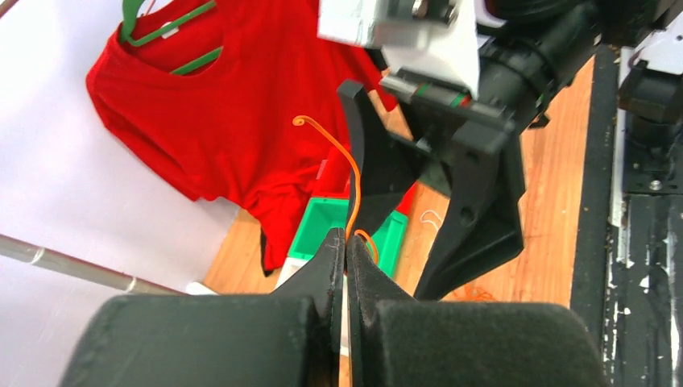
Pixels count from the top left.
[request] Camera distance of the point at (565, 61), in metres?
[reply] The depth is 0.199 metres.
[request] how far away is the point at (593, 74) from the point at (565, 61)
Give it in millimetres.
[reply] 534 millimetres
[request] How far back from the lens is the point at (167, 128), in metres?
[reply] Maybe 0.631 metres.
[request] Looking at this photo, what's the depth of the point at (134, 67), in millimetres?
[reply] 531 millimetres or so.
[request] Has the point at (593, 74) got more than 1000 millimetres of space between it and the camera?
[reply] no
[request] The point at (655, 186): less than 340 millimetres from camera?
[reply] no
